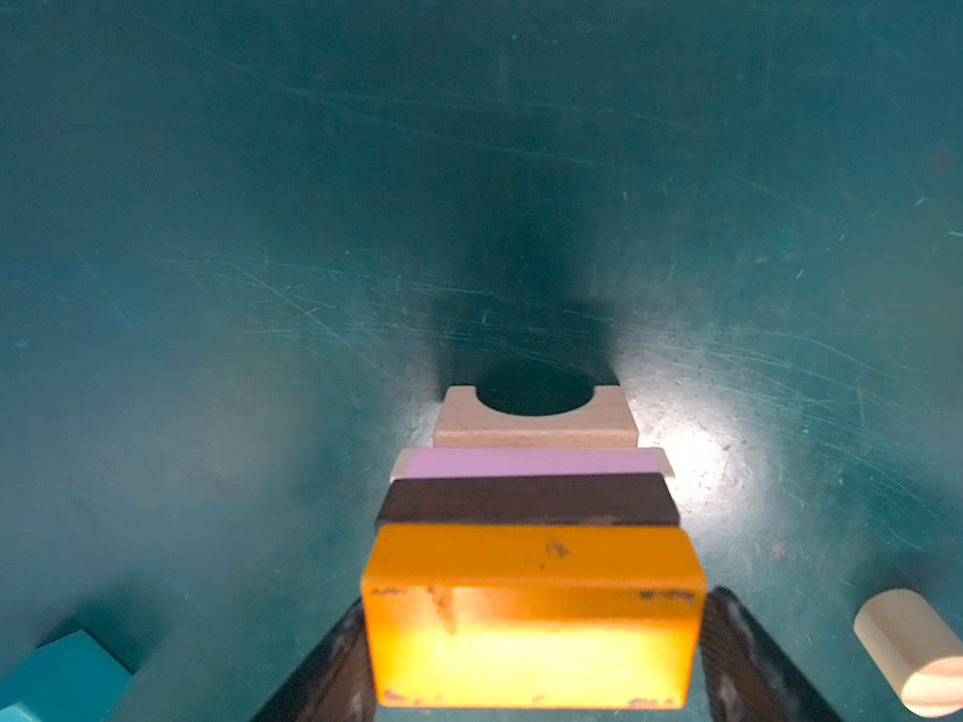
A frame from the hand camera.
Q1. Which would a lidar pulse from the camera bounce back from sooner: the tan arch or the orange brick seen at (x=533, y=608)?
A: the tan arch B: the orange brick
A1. B

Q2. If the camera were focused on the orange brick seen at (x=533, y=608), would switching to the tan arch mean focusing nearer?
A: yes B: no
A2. B

